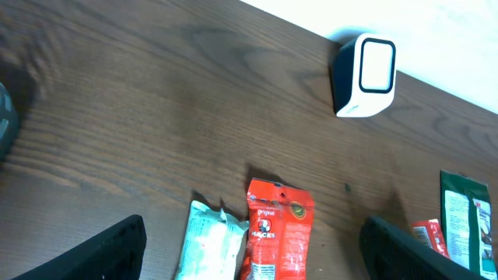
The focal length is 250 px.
Input: Please say distance from gripper finger tip until the larger red snack packet at (281, 203).
[A] 268 mm
[B] 916 mm
[C] 495 mm
Output: A
Input: How far does the hand have to reach forward to get level with the green packet at (215, 229)?
[A] 355 mm
[B] 242 mm
[C] 521 mm
[D] 165 mm
Output: D
Input: What's the lateral misalignment of the green packet at (215, 229) relative to the jaws?
[A] left by 45 mm
[B] right by 45 mm
Output: A
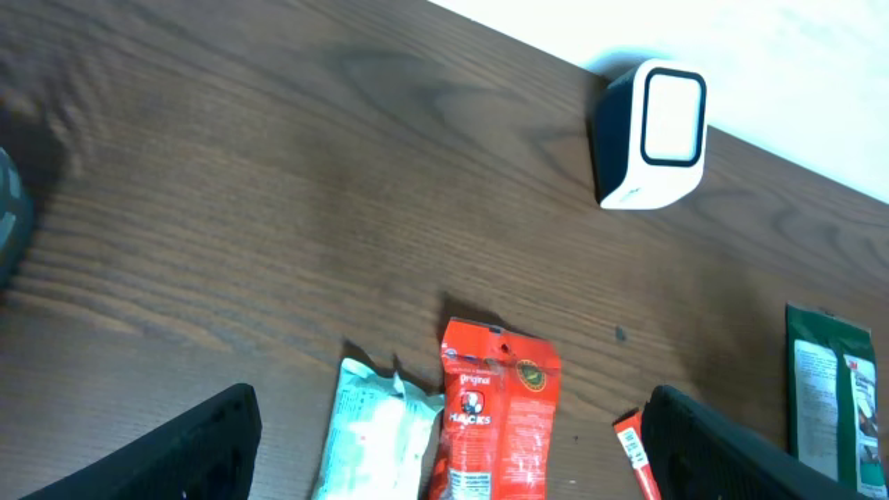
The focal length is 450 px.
Input: Please say distance from gripper finger tip until the larger red snack packet at (502, 363).
[A] 417 mm
[B] 268 mm
Output: B
Input: How far does the hand have to reach forward to get level with the orange-and-white packet at (628, 428)?
[A] 107 mm
[B] 227 mm
Output: B
Input: What's the lateral misalignment of the orange-and-white packet at (628, 428) relative to the jaws?
[A] left by 166 mm
[B] right by 166 mm
Output: B
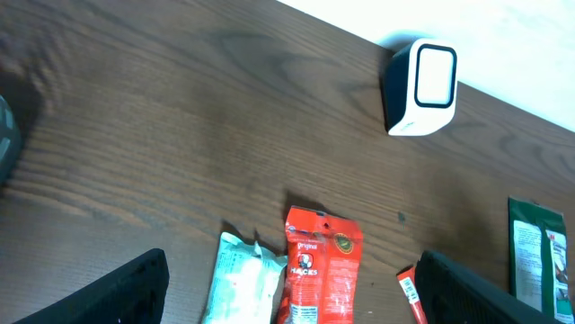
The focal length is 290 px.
Input: Please say distance from gripper finger tip until the orange-and-white packet at (406, 277).
[A] 626 mm
[B] 379 mm
[C] 229 mm
[D] 139 mm
Output: B
Input: How far does the hand have to reach forward to get level with the larger red snack packet at (324, 235)?
[A] 116 mm
[B] 65 mm
[C] 208 mm
Output: C
Input: What's the lateral misalignment of the larger red snack packet at (324, 235) relative to the jaws?
[A] right by 43 mm
[B] left by 43 mm
Output: A
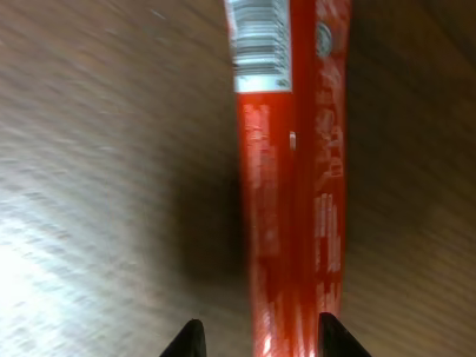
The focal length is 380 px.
Input: Please say distance from gripper finger tip until the slim red packet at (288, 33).
[A] 77 mm
[B] 49 mm
[C] 121 mm
Output: A
